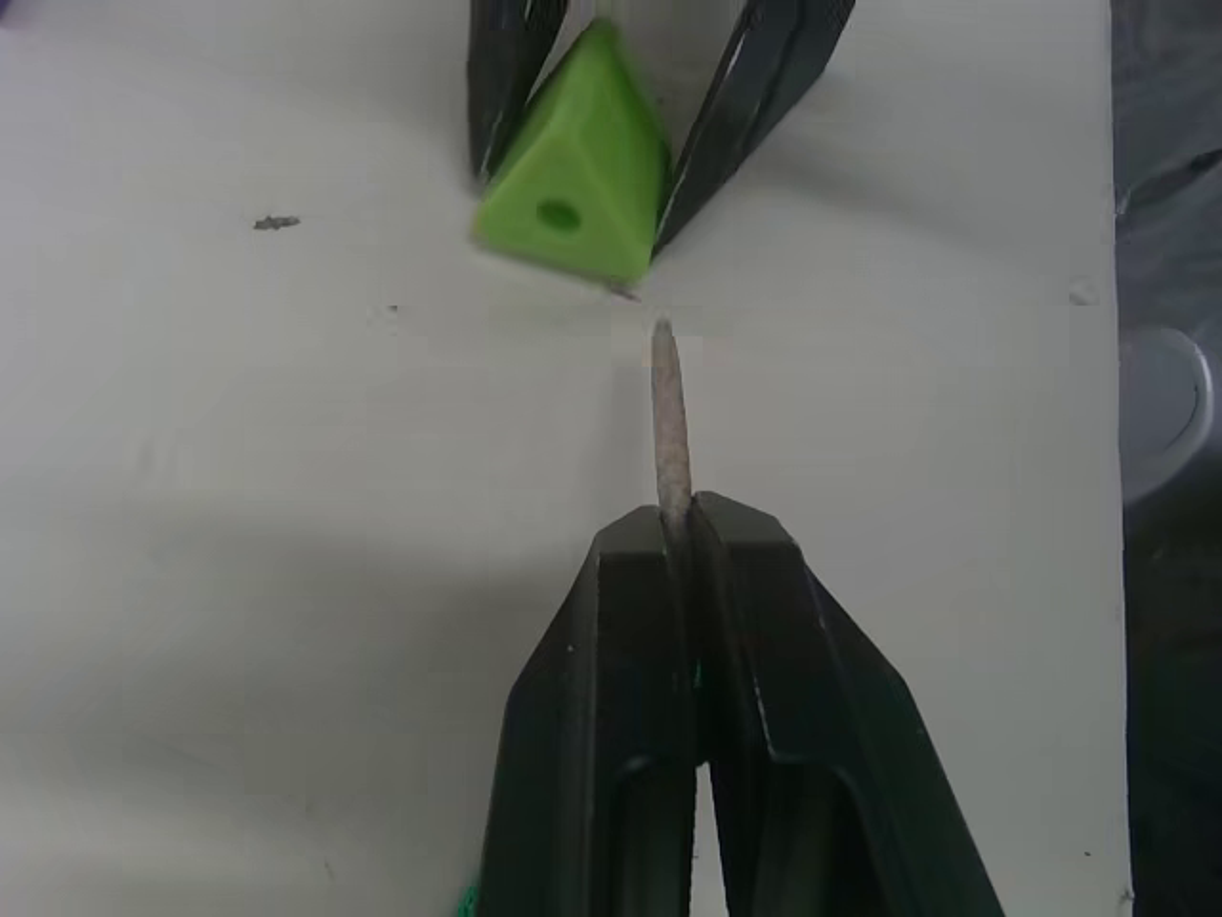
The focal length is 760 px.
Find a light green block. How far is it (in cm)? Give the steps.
Location: (575, 191)
Edges: (555, 267), (620, 43)
Apparent size = sqrt((620 - 555)^2 + (267 - 43)^2) = 233 px
Physical size ≈ 4.0 cm
Distance = focal length * physical size / apparent size = 760 * 4.0 / 233 = 13.0 cm
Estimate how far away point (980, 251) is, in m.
0.153
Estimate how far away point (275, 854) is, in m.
0.098
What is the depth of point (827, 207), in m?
0.149
